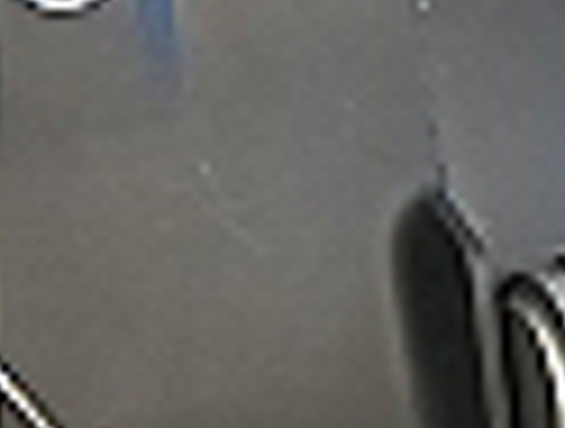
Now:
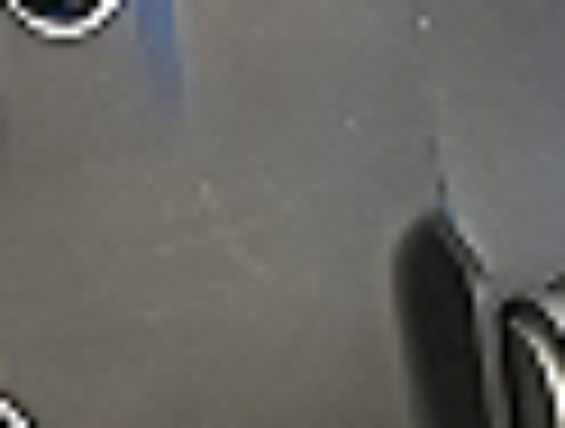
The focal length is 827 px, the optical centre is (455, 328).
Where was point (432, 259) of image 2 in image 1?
[432, 239]
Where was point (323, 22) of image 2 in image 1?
[322, 0]
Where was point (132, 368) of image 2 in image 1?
[130, 345]
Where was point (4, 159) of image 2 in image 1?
[1, 133]
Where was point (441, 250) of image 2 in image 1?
[442, 231]
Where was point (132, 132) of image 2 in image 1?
[130, 108]
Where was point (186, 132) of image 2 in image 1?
[185, 109]
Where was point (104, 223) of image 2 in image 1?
[103, 199]
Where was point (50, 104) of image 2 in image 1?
[47, 80]
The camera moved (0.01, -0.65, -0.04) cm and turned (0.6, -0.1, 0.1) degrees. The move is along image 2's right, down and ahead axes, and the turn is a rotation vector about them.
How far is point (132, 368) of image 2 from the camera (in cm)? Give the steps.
Same point in image 1: (130, 345)
Lens distortion: small
Corrected for the turn = (130, 345) rotated by (-0.6, 0.1, -0.1) degrees = (132, 354)
Shift in y = 354 − 368 = -14 px
Pixels from centre = 354 − 328 = 26 px
Depth = (focal length × move down − pixels from centre × move ahead) ÷ shift = (827 × (-0.65) − 26 × (-0.04)) ÷ (-14) = (-537.55 − (-1.04)) ÷ (-14) = -536.51 ÷ (-14) = 38.3 cm
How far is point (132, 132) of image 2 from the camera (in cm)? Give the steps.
Same point in image 1: (130, 108)
Lens distortion: small
Corrected for the turn = (130, 108) rotated by (-0.6, 0.1, -0.1) degrees = (132, 118)
Shift in y = 118 − 132 = -14 px
Pixels from centre = 118 − 328 = -210 px
Depth = (focal length × move down − pixels from centre × move ahead) ÷ shift = (827 × (-0.65) − (-210) × (-0.04)) ÷ (-14) = (-537.55 − 8.4) ÷ (-14) = -545.95 ÷ (-14) = 39.0 cm
